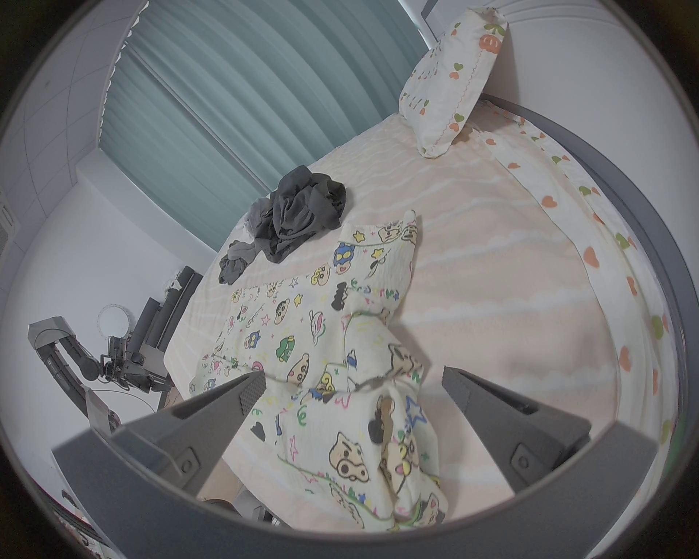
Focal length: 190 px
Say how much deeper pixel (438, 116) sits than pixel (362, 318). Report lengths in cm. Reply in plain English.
Just about 14 centimeters.

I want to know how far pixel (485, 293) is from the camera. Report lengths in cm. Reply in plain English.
Roughly 17 centimeters.

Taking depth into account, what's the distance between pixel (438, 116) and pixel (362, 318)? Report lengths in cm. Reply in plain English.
My estimate is 49 centimeters.

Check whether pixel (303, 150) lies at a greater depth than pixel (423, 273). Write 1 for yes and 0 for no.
1

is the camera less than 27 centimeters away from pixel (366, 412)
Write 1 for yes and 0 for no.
1

